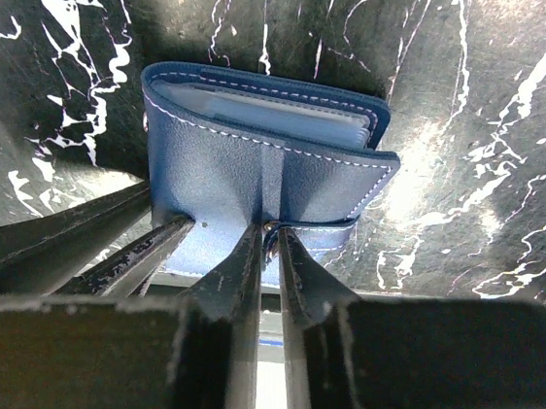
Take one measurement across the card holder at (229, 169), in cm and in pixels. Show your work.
Actual size ≈ 7.9 cm
Opposite edges: (150, 171), (393, 153)
Size in the image = sqrt((393 - 150)^2 + (171 - 153)^2) = 244 px
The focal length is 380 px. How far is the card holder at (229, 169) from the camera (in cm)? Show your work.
Distance = focal length * actual size / size in the image = 380 * 7.9 / 244 = 12.3 cm
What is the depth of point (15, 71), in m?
0.116
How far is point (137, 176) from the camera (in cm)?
15.3
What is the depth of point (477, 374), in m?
0.031
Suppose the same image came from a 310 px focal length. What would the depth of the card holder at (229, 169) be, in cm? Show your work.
Distance = focal length * actual size / size in the image = 310 * 7.9 / 244 = 10.0 cm
